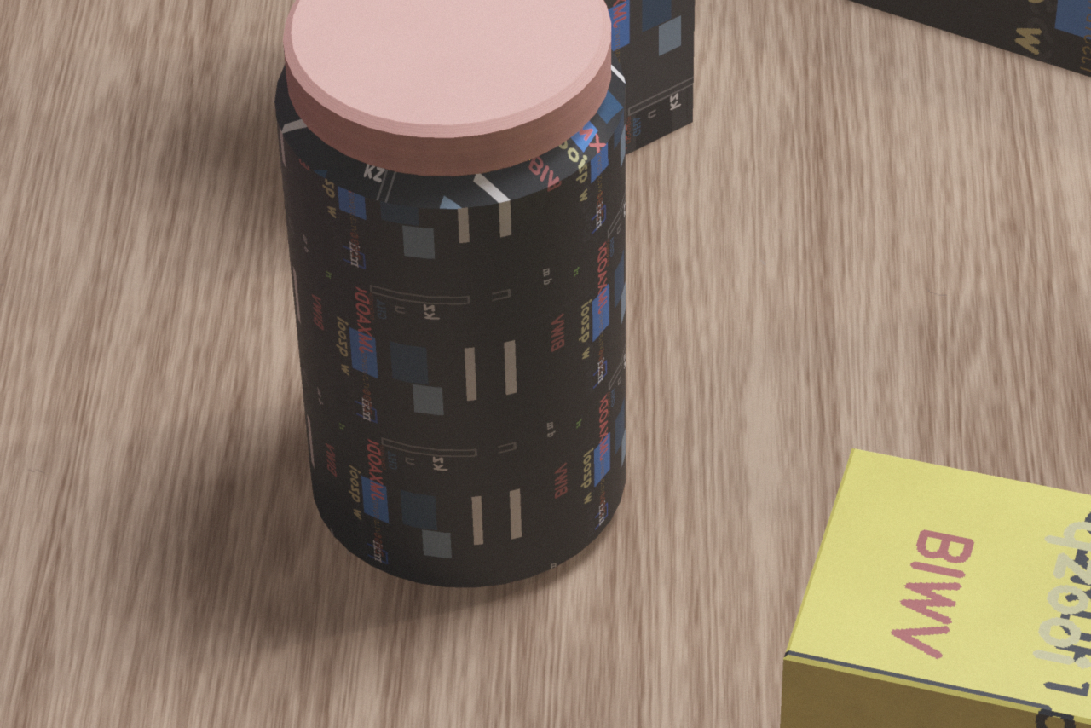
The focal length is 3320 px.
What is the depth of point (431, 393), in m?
0.782
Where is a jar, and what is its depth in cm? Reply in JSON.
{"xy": [458, 278], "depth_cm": 75.6}
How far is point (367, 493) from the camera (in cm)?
81.5
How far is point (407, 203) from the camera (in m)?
0.742
